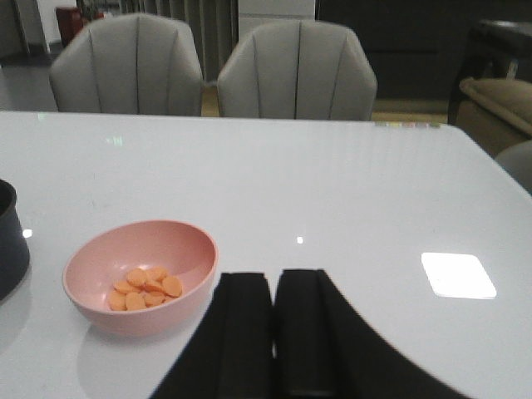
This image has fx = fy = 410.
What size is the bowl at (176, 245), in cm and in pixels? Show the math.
Physical size: about 13.1 cm
Opposite edges: (78, 309), (214, 241)
Size in pixels = sqrt((214 - 78)^2 + (309 - 241)^2) = 152 px
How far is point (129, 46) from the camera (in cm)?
135.0
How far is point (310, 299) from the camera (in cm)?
9.6
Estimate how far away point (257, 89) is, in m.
1.286
